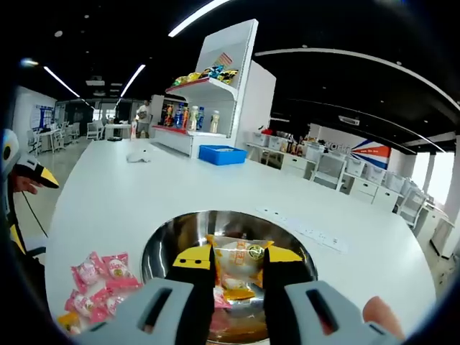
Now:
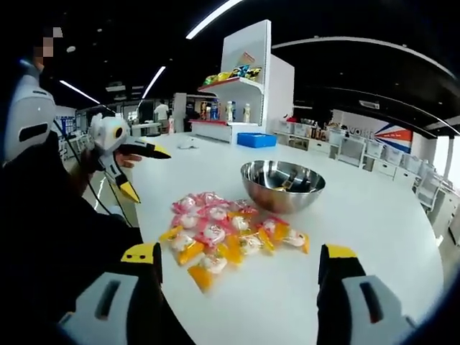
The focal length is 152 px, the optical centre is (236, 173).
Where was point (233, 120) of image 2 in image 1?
[198, 129]
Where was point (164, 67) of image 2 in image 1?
[143, 66]
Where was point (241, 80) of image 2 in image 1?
[211, 81]
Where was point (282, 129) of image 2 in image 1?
[255, 141]
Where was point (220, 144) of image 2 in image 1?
[178, 158]
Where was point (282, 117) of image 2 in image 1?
[256, 128]
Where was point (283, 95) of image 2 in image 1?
[260, 106]
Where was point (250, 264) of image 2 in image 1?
out of view
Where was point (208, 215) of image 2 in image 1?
[105, 305]
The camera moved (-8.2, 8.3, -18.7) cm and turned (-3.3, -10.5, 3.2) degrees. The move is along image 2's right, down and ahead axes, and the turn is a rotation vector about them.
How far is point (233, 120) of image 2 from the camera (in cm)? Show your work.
Same point in image 1: (198, 129)
Lens distortion: small
With the camera's turn undone = (198, 129) rotated by (3.3, 10.5, -3.2) degrees = (224, 122)
Shift in x = 224 - 233 = -9 px, too small to triangulate
Depth by eye ≈ 142.7 cm
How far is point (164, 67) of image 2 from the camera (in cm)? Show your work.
Same point in image 1: (143, 66)
Lens distortion: too large to triangulate
Depth by eye ≈ 343.1 cm
